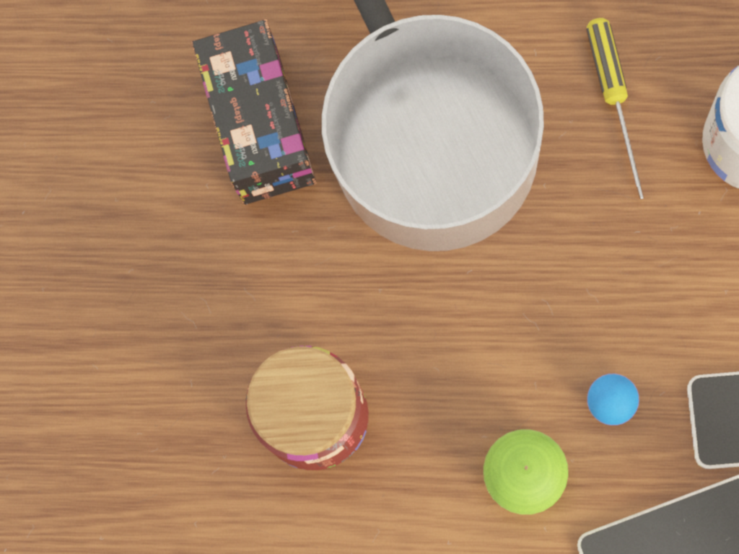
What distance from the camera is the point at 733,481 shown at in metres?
1.437

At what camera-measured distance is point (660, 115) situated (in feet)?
4.938

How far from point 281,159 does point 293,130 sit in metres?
0.025

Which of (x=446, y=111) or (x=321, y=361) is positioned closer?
(x=321, y=361)

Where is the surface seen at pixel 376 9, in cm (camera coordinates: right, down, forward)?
(0.5, -20.7, 143.7)

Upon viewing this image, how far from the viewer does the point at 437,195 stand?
1.501 meters

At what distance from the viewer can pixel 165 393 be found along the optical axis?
58.66 inches

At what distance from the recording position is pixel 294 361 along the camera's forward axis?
54.26 inches

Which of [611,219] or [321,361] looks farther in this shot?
[611,219]

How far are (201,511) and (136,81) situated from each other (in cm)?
36.1

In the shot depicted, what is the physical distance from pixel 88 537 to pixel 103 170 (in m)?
0.301

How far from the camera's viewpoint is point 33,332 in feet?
4.945

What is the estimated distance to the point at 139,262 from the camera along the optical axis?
4.961 feet

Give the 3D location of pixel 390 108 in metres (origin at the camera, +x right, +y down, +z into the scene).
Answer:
(0.017, -0.138, 1.518)

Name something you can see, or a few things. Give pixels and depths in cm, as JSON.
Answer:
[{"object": "pot", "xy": [432, 129], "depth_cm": 151.2}, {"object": "jar", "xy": [307, 407], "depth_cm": 137.1}]

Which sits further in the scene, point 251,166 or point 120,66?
point 120,66

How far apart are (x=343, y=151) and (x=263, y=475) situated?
0.271 meters

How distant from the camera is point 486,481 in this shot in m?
1.420
